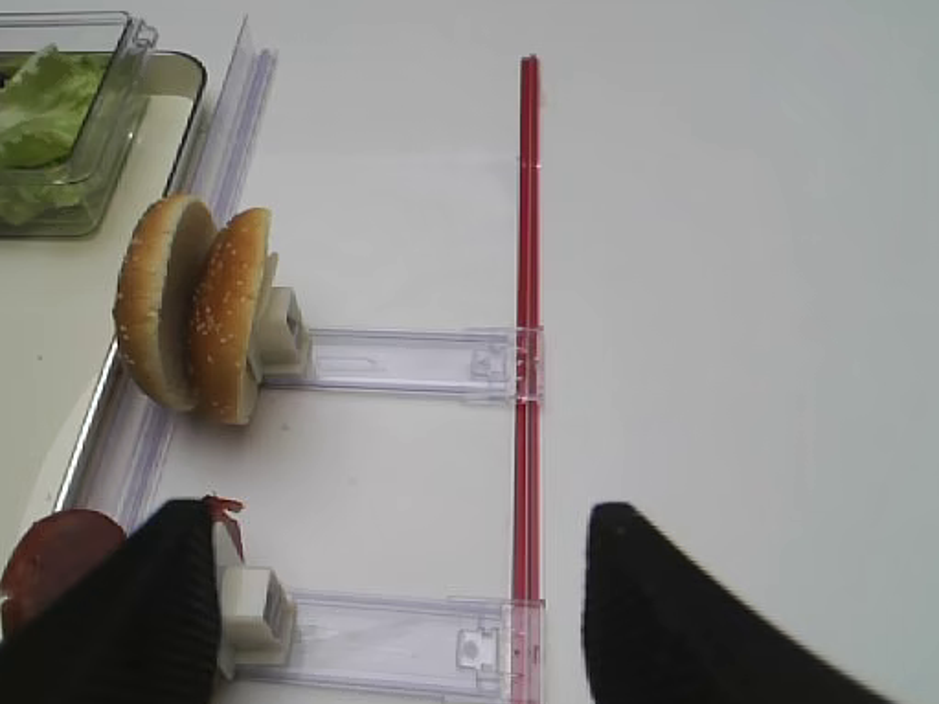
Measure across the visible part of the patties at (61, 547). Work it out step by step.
Real size ~ 4.7 cm
Edge pixels: (1, 598), (102, 513)
Size in pixels = sqrt((102 - 1)**2 + (598 - 513)**2) = 132 px
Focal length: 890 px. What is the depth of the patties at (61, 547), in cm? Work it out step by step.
Distance = focal length * real size / size in pixels = 890 * 4.7 / 132 = 31.7 cm
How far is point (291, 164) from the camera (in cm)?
50.3
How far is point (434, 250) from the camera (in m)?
0.457
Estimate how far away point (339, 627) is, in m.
0.343
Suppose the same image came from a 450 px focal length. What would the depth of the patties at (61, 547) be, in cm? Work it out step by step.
Distance = focal length * real size / size in pixels = 450 * 4.7 / 132 = 16.0 cm
